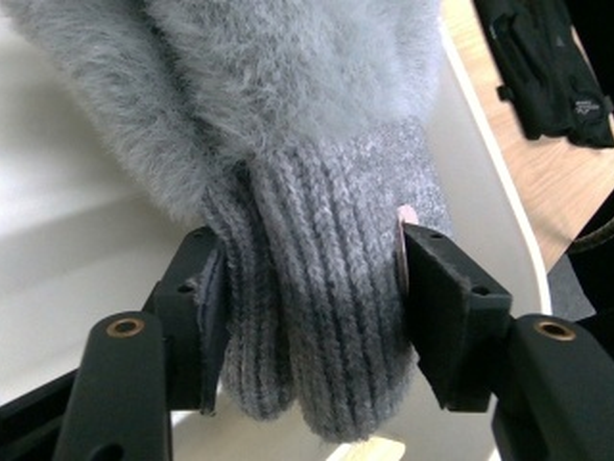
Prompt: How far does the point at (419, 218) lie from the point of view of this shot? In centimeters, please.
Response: 10.4 cm.

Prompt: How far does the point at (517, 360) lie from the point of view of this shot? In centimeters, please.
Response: 6.6 cm.

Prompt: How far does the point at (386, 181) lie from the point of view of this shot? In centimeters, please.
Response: 9.0 cm.

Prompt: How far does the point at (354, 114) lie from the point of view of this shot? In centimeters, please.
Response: 8.4 cm.

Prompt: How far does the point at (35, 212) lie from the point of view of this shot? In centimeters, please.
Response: 13.9 cm.

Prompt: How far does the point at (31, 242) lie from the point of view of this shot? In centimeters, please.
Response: 13.6 cm.

